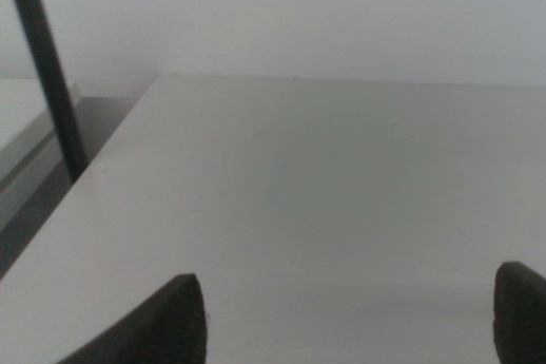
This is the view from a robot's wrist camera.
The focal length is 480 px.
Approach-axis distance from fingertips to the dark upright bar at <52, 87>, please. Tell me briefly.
About 29.6 cm along the axis.

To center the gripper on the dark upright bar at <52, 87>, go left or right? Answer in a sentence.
For the dark upright bar at <52, 87>, it's left.

